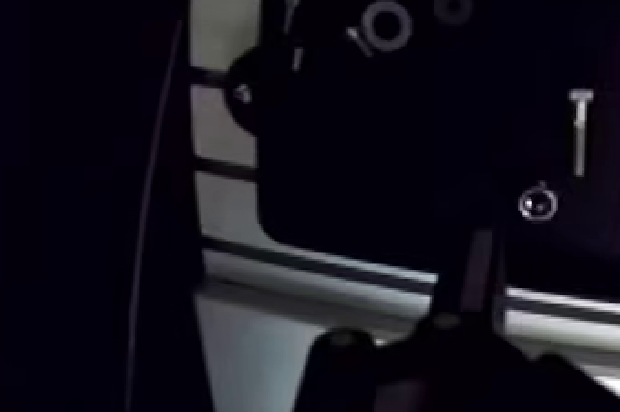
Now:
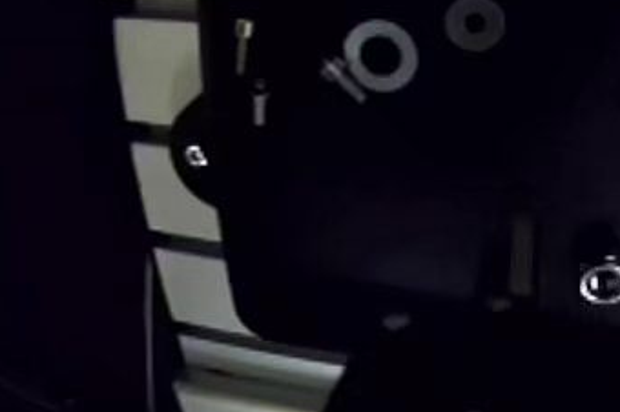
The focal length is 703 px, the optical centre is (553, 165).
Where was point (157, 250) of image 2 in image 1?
[198, 173]
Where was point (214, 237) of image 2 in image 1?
[250, 163]
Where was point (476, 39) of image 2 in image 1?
[454, 17]
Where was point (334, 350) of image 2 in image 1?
[332, 253]
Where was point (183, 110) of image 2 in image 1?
[238, 58]
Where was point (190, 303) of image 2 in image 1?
[220, 220]
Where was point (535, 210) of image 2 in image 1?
[489, 146]
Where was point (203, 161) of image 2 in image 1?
[248, 97]
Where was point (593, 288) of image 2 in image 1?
[528, 206]
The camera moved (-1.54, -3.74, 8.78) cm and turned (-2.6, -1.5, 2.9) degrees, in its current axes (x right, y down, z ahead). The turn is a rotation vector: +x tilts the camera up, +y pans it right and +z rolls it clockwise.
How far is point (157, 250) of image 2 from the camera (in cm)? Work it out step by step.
Same point in image 1: (198, 173)
Lens distortion: too large to triangulate
Estimated depth ≈ 25.6 cm
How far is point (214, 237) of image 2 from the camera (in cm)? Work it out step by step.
Same point in image 1: (250, 163)
Lens distortion: too large to triangulate
Estimated depth ≈ 25.1 cm
